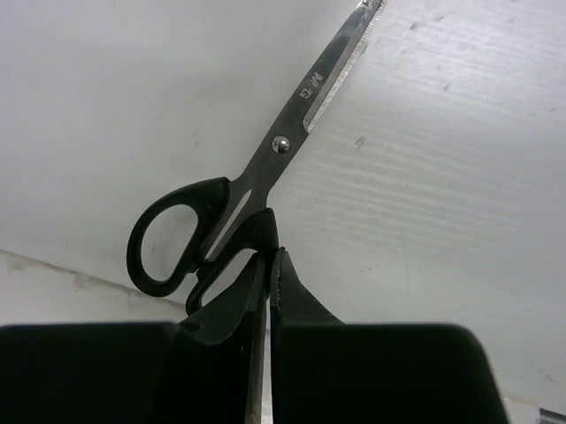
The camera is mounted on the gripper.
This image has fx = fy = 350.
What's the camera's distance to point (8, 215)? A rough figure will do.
It's 205 millimeters away.
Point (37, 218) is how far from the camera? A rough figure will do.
It's about 203 millimeters away.
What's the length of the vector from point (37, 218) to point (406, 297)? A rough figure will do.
approx 217 millimeters
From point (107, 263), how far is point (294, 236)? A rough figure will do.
It's about 112 millimeters.
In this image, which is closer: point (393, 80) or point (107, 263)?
It looks like point (393, 80) is nearer.
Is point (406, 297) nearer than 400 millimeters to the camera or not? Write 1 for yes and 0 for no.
1
